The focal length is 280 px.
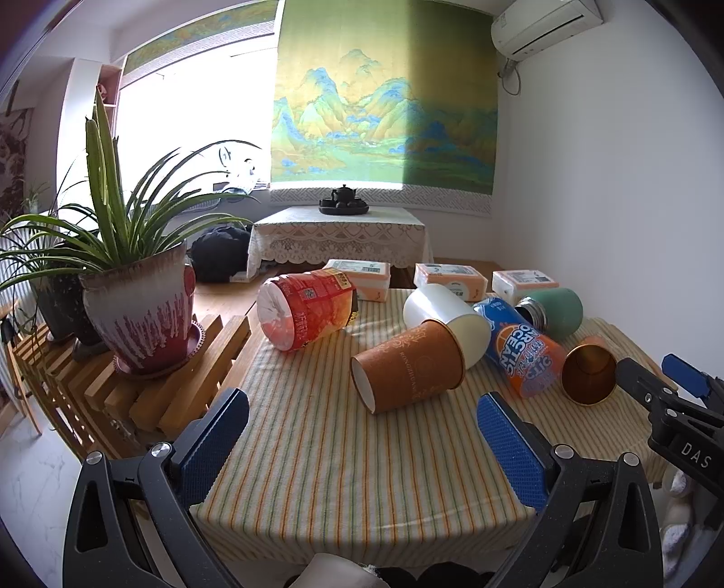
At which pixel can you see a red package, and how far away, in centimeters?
[308,312], 28.1 centimeters

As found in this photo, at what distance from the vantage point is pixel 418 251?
109.3 centimetres

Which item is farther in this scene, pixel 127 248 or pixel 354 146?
pixel 354 146

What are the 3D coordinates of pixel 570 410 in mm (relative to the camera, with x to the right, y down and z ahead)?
(226, 111, 228)

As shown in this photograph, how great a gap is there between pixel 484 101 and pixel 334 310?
1890 millimetres

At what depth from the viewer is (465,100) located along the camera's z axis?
4.386 ft

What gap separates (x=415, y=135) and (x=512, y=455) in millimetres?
1816

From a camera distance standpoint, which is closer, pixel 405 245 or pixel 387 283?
pixel 387 283

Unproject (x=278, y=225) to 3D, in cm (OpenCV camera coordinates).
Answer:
(-34.7, -33.3, 105.7)

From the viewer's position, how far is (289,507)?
150 mm

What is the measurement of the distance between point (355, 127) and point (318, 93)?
34.1cm

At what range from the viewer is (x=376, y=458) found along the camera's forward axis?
19.5 centimetres

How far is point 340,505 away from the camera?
0.16 metres

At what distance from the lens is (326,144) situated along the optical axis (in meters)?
1.50

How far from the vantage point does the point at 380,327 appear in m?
0.38

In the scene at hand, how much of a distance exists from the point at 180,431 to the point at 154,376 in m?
0.09

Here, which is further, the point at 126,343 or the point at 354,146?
the point at 354,146

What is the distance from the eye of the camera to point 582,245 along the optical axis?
0.95 metres

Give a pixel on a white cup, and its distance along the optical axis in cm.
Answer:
(446, 317), 26.8 cm
